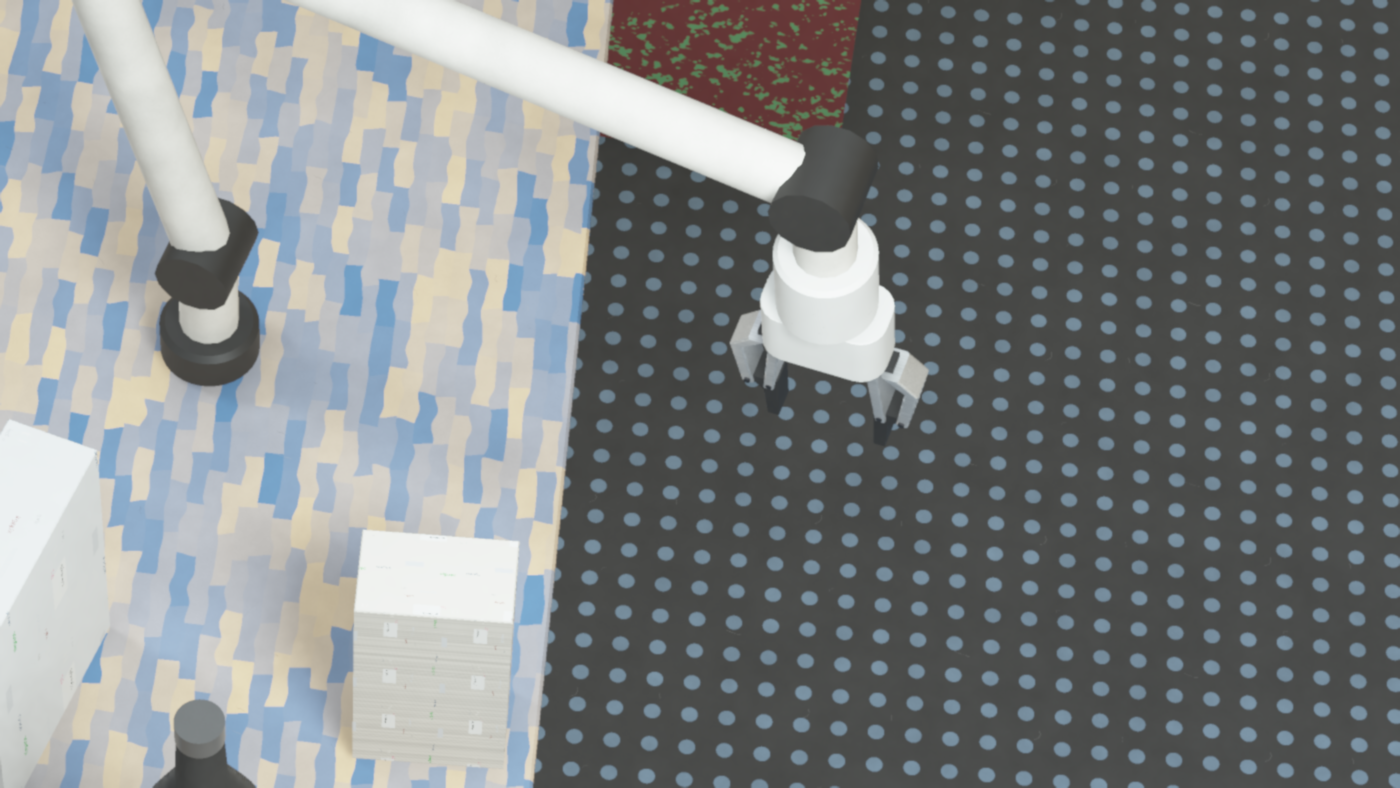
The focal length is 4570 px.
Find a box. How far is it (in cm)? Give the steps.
Location: (433, 648)
Opposite edges: (354, 643), (511, 655)
Apparent span = sqrt((511 - 354)^2 + (655 - 643)^2) = 157 px
Real span ≈ 9.9 cm
Distance = focal length * real span / apparent span = 4570 * 9.9 / 157 = 288.2 cm
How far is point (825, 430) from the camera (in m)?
3.961
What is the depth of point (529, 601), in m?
3.072
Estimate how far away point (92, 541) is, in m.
2.926
